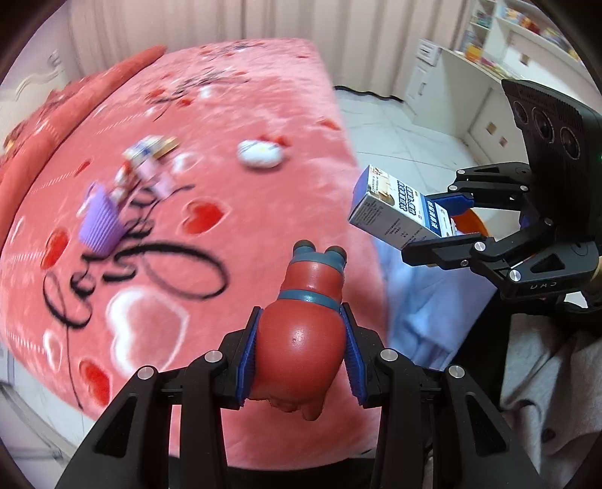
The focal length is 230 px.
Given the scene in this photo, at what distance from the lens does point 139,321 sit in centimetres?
18.9

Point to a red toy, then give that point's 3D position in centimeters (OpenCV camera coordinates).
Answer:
(305,339), at (0.2, 3.0, 8.5)

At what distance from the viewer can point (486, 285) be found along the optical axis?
20.5cm

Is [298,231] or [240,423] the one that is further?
[298,231]

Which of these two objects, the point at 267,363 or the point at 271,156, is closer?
the point at 267,363

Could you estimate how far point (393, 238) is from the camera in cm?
12.9

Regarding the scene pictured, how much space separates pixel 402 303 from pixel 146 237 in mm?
314

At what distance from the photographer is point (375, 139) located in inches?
48.23

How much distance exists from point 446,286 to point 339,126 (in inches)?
13.97

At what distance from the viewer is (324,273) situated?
0.338 ft

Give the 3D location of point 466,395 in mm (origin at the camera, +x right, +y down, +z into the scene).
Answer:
(54, 44, 50)

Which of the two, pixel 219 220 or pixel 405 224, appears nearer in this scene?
pixel 405 224

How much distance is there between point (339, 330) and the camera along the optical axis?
92mm

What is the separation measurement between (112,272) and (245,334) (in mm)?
240

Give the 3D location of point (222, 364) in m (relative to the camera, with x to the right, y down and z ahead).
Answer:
(-0.027, 0.037, 0.073)

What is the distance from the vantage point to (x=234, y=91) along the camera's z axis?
43.6cm

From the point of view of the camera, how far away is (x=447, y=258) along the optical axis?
0.111 metres
